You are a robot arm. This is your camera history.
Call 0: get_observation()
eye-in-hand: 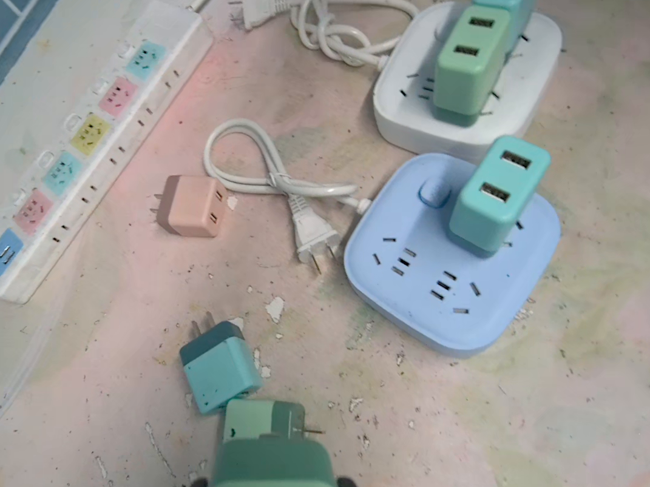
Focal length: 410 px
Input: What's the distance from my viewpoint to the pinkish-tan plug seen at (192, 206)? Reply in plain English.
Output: Looking through the camera, the pinkish-tan plug seen at (192, 206) is about 11.7 in away.
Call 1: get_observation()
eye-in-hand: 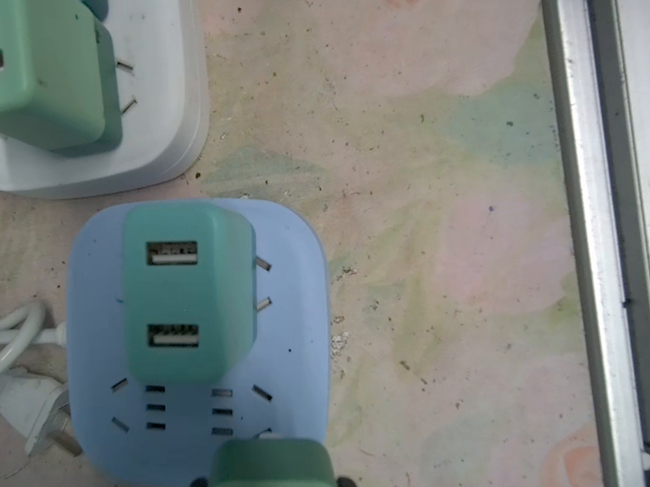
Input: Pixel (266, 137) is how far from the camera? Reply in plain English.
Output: Relative to the camera, pixel (266, 137) sits at a depth of 6.5 in.
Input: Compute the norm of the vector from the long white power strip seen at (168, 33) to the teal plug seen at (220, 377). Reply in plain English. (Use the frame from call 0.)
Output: The long white power strip seen at (168, 33) and the teal plug seen at (220, 377) are 11.5 in apart.
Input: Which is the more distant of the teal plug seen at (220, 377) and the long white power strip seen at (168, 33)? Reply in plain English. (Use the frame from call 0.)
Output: Of the teal plug seen at (220, 377) and the long white power strip seen at (168, 33), the camera is farther from the long white power strip.
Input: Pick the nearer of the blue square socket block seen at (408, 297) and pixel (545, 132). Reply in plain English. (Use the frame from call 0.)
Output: Measured from the camera, the closer of the blue square socket block seen at (408, 297) and pixel (545, 132) is the blue square socket block seen at (408, 297).
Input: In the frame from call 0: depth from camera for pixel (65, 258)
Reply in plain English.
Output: The z-distance from the camera to pixel (65, 258) is 13.6 in.
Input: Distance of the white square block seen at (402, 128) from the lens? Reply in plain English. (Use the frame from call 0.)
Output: The distance between the camera and the white square block seen at (402, 128) comes out to 11.1 in.
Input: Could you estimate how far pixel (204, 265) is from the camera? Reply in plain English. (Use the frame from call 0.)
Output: The depth of pixel (204, 265) is 12.1 in.
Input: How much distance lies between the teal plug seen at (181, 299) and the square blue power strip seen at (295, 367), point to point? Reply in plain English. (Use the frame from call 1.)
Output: The distance separating the teal plug seen at (181, 299) and the square blue power strip seen at (295, 367) is roughly 2.2 in.
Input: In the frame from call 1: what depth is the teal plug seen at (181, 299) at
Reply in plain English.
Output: From where the picture was taken, the teal plug seen at (181, 299) is about 3.5 in away.
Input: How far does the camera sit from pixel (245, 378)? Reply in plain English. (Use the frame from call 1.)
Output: Judging by eye, pixel (245, 378) is 5.2 in from the camera.
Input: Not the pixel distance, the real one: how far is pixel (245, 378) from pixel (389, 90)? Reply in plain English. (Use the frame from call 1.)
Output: Straight-line distance, pixel (245, 378) to pixel (389, 90): 4.5 in.
